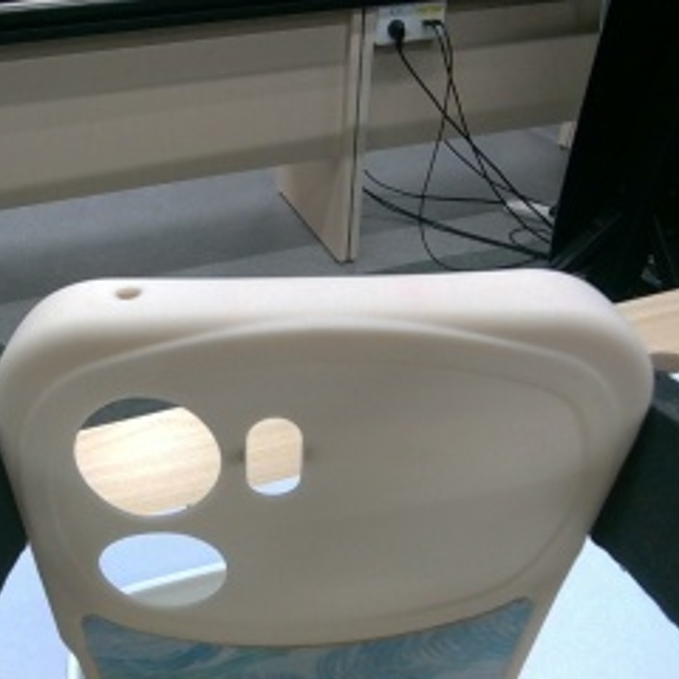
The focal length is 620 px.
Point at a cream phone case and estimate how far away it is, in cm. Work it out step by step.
Pixel: (318, 468)
Edges: (9, 473), (615, 473)
Size in pixels = 615 - 9 = 606 px
Physical size ≈ 8.0 cm
Depth = focal length · physical size / size in pixels = 620 · 8.0 / 606 = 8.2 cm
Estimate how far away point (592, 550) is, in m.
0.299
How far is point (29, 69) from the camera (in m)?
1.285
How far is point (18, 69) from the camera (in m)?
1.279
